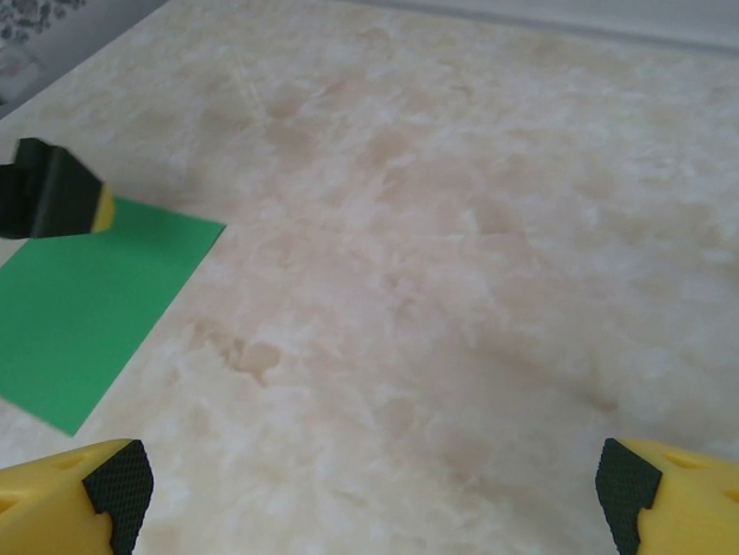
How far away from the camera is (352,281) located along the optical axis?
0.339 meters

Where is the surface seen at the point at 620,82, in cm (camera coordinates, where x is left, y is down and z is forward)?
(-22.1, -17.1, 40.9)

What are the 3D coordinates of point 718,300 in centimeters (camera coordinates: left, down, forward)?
(-21.2, 1.4, 28.0)

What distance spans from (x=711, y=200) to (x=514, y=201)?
132 millimetres

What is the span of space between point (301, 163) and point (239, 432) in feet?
0.794

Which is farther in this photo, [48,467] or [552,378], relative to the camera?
[552,378]

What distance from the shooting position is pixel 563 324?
11.44 inches

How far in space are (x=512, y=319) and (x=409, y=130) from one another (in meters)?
0.210

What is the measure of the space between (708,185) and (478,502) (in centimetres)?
27.5

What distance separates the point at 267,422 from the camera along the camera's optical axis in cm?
29.0

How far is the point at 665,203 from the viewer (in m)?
0.328

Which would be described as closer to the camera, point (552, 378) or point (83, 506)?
point (83, 506)

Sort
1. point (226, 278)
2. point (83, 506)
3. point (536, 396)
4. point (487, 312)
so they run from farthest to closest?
point (226, 278)
point (487, 312)
point (536, 396)
point (83, 506)

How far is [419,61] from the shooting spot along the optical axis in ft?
1.584

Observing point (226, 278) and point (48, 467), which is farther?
point (226, 278)

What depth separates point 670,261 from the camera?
0.989 ft

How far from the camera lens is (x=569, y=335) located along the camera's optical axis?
286 millimetres

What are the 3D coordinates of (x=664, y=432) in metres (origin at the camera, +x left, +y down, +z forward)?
(-0.157, 0.083, 0.245)

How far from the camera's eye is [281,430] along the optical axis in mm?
285

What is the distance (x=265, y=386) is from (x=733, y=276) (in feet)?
0.995

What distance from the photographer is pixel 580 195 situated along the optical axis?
1.135 ft

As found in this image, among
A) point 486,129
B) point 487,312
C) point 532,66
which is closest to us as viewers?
point 487,312

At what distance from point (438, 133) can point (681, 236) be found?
0.206 metres
